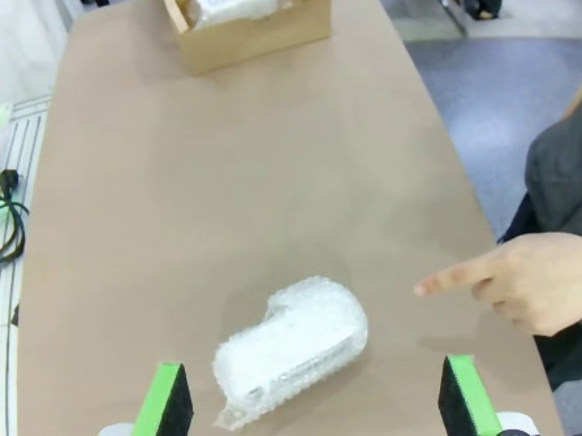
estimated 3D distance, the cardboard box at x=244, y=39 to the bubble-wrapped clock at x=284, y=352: 0.501 m
